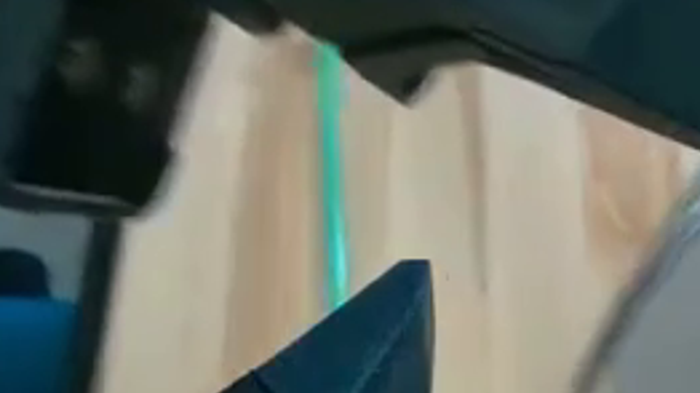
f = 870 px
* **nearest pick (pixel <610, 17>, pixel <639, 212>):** Pixel <610, 17>.
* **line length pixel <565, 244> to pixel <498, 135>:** 6 centimeters.
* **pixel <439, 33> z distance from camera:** 14 centimeters.
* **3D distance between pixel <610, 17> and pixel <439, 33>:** 3 centimeters.
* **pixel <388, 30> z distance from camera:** 13 centimeters.
